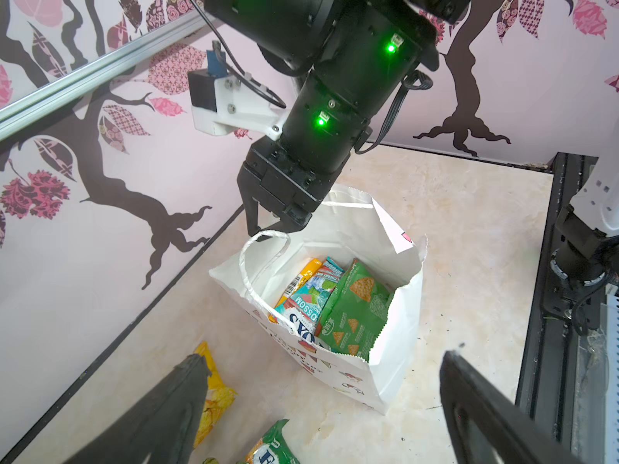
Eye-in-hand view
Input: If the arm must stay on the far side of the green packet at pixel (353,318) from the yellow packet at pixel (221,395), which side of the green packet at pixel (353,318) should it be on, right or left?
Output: right
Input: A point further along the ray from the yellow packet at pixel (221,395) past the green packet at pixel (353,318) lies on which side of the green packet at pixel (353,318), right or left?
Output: right
